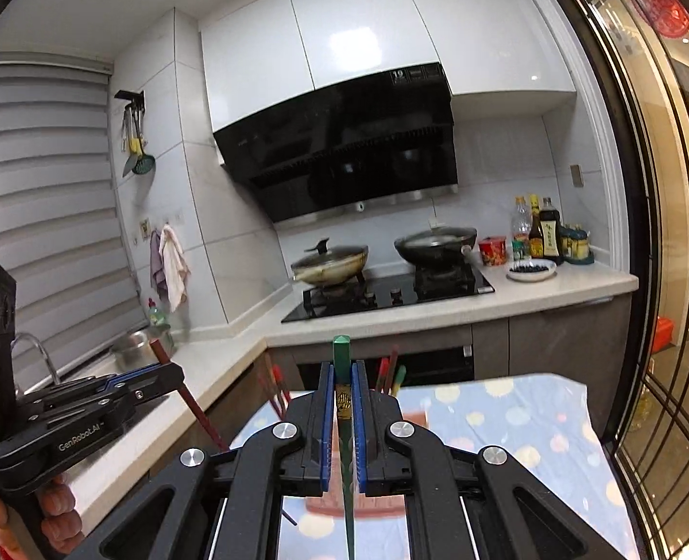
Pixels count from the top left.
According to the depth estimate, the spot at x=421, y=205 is four feet from the camera.
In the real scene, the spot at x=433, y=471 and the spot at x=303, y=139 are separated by four feet, point to point.
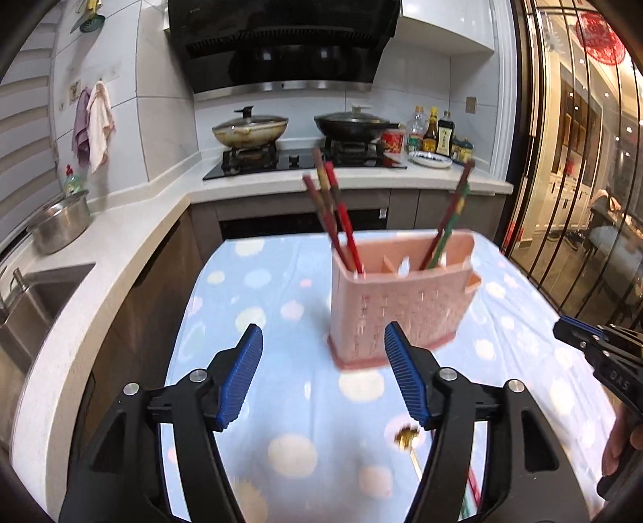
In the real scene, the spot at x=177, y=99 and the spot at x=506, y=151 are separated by five feet, point to point.
